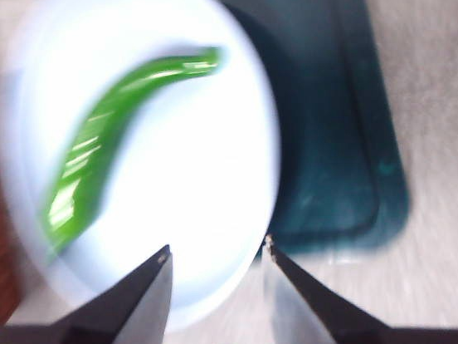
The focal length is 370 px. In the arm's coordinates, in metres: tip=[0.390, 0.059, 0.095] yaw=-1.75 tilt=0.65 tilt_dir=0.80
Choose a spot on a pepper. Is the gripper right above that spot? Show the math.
Pepper: pixel (72, 209)
Where the gripper would land: (303, 237)
Error right in the picture: about -0.138 m
Error up in the picture: about 0.008 m
Picture right, in the arm's axes = (cos(yaw), sin(yaw)) = (cos(-1.75), sin(-1.75)) = (-0.178, -0.984)
Picture up, in the arm's axes = (-sin(yaw), cos(yaw)) = (0.984, -0.178)
Move = error right * picture right + error up * picture up = -0.138 * (-0.178, -0.984) + 0.008 * (0.984, -0.178) = (0.032, 0.134) m
New position = tip + move = (0.390, 0.059) + (0.032, 0.134) = (0.422, 0.193) m
Length of the move = sqrt(0.032^2 + 0.134^2) = 0.138 m
Lined up (within 0.02 m)? 0.138 >= 0.02, so no
